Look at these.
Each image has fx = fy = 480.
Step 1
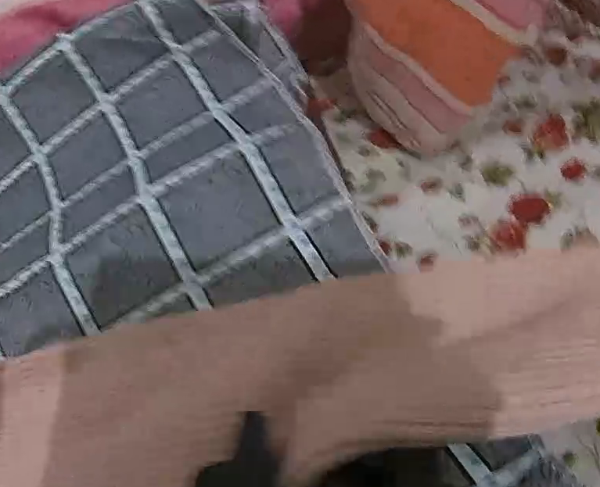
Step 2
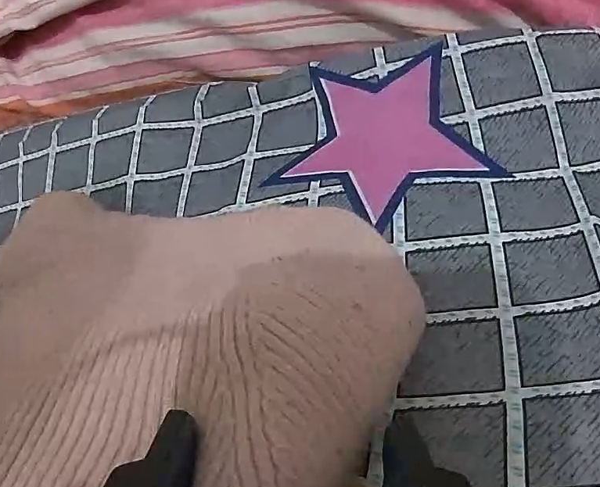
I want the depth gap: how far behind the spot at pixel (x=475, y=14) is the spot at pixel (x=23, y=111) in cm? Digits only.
14.4
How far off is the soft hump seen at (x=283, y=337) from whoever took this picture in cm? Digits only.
13.5
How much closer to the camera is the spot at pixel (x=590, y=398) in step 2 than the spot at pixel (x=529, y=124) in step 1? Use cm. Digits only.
7.6
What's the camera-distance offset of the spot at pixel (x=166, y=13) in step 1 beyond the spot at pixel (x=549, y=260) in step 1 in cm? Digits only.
7.1
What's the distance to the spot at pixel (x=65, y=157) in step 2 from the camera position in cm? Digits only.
34.1
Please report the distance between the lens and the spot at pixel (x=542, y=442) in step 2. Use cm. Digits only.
12.4
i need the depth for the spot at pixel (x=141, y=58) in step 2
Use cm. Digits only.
33.3
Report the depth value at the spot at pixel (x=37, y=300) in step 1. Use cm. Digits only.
17.3
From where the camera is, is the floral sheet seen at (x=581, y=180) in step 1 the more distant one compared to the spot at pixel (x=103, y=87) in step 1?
No
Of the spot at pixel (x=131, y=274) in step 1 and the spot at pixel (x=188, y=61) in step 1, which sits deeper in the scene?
spot at pixel (x=188, y=61) in step 1
